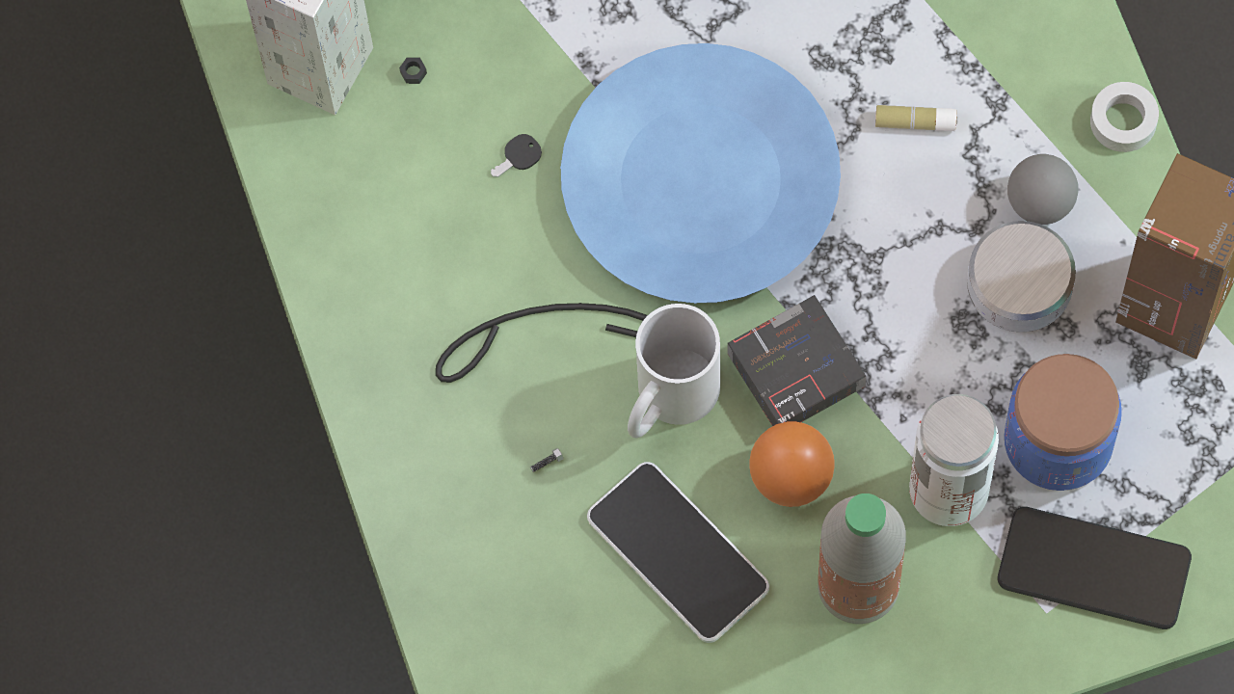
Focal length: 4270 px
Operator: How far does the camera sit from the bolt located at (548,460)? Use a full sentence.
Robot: Measured from the camera, the bolt located at (548,460) is 3.38 meters away.
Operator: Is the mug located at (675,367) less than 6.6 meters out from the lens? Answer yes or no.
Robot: Yes.
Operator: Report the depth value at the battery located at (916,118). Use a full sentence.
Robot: The battery located at (916,118) has a depth from the camera of 3.46 meters.
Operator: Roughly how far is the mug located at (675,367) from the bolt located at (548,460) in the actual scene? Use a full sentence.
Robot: The mug located at (675,367) and the bolt located at (548,460) are 0.13 meters apart.
